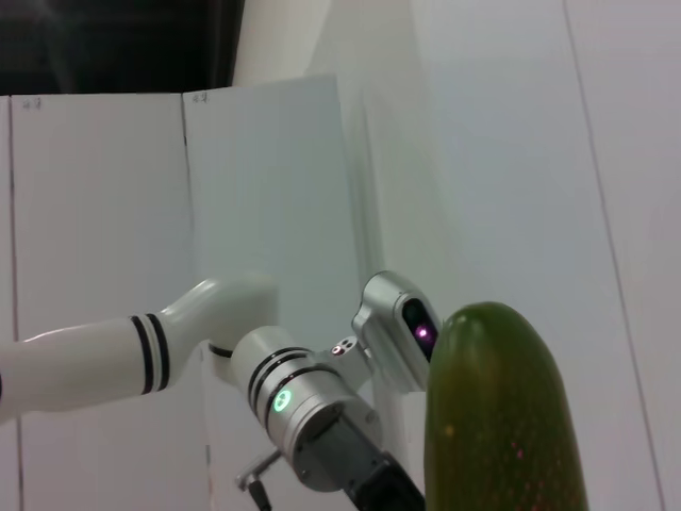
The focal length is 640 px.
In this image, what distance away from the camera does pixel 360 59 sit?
138.0 centimetres

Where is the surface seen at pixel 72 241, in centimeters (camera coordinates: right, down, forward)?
(-61.2, -3.7, 144.7)

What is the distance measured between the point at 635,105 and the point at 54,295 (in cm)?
124.5

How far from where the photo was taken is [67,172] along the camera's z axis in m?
1.471

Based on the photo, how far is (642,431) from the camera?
606 mm

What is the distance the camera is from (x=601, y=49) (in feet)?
2.046

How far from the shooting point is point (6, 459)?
1356 mm

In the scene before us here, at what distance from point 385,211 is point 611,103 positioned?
2.210ft

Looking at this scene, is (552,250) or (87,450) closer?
(552,250)

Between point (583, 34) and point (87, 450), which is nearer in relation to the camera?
point (583, 34)

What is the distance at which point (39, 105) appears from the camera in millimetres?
1486

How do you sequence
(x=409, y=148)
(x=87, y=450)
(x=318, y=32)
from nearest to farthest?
(x=409, y=148) < (x=87, y=450) < (x=318, y=32)

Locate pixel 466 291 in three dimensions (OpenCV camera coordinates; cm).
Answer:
(17.3, 4.9, 93.6)

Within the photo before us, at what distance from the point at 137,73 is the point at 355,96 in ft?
11.897

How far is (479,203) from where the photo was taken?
87.9cm

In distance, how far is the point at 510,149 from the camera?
792 mm

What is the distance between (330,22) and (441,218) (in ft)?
2.697

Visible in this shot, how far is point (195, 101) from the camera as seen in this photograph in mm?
1551

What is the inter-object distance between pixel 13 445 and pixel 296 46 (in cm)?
138.2

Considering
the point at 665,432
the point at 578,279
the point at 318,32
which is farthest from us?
the point at 318,32

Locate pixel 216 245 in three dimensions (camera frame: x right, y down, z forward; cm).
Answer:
(-30.1, -2.8, 147.8)

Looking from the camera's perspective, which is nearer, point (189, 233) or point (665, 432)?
point (665, 432)

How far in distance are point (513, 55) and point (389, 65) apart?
1.490 feet
